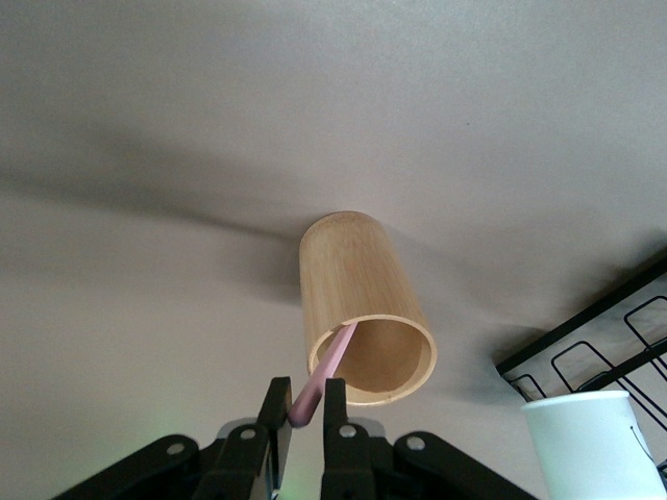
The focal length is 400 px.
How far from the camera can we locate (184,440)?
113 millimetres

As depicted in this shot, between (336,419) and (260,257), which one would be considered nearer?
(336,419)

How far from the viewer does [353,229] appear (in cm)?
30.3

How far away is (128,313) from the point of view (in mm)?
359

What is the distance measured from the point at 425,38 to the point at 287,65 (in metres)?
0.093

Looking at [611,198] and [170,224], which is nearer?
[170,224]

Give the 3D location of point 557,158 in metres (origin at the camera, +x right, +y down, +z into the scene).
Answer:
(0.178, -0.075, 0.323)

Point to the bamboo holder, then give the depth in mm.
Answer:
(360, 301), 232 mm

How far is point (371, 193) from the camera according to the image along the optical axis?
321 millimetres

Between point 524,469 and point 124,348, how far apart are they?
0.574m

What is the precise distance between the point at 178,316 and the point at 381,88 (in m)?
0.261

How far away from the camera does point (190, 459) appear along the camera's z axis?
0.107m

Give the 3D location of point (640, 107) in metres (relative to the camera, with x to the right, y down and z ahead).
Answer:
(0.233, -0.110, 0.306)

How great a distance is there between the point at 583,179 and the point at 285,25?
0.266 m

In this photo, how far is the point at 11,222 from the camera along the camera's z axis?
0.986ft

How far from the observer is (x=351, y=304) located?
0.231 m

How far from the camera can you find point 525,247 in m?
0.368

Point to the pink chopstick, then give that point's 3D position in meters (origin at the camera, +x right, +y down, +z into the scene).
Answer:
(317,385), at (-0.007, 0.054, 0.161)

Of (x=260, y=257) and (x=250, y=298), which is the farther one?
(x=250, y=298)
